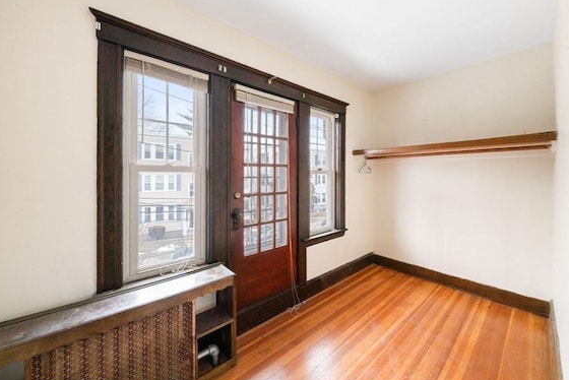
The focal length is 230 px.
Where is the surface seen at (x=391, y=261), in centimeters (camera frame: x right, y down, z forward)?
(159, 104, 331)

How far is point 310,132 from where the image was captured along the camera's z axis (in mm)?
2705

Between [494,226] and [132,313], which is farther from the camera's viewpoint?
[494,226]

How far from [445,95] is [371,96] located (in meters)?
1.02

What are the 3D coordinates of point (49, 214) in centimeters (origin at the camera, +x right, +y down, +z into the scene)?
(-128, 13, 136)

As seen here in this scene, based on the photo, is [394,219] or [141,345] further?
[394,219]

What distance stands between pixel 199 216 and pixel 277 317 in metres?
1.27

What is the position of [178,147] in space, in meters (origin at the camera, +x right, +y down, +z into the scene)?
(-0.80, -0.33, 1.82)

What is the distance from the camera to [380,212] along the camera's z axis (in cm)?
346

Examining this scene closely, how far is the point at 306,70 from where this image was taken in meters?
2.53

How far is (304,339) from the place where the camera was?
200 cm

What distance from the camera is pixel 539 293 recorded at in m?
2.15

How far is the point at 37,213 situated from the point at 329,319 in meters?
2.29

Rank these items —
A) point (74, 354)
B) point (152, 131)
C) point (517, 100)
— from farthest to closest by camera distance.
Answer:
point (517, 100) → point (152, 131) → point (74, 354)

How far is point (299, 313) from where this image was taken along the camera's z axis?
2.39 metres

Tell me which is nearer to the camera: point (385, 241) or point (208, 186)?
point (208, 186)

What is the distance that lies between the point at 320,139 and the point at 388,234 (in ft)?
5.79

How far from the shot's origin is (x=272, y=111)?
2307mm

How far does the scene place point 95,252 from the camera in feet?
4.92

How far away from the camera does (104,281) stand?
1.52 metres

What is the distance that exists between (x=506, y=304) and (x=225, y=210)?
10.0 ft

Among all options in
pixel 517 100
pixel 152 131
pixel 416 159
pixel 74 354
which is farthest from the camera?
pixel 416 159

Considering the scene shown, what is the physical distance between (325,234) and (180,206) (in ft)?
5.60
